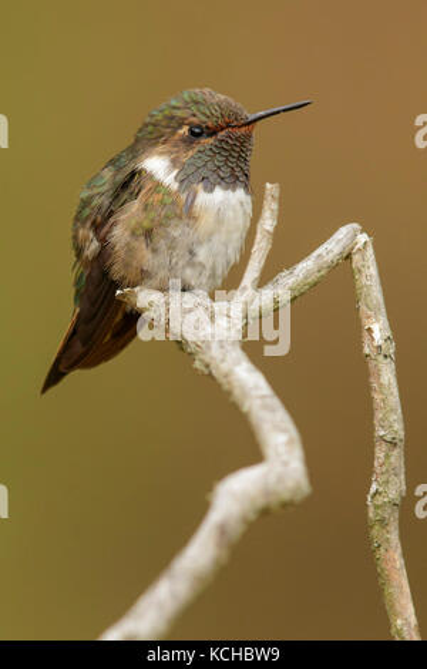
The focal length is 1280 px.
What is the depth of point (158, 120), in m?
0.268
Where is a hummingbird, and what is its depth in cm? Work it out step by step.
Location: (158, 219)
Opposite edges: (44, 390), (235, 103)
Size in the image = √((235 − 44)² + (390 − 103)²) = 345 px
Real size ≈ 7.1 cm
Distance = focal length × real size / size in the image = 1280 × 7.1 / 345 = 26.3 cm
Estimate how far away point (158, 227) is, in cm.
26.0
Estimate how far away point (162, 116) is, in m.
0.267
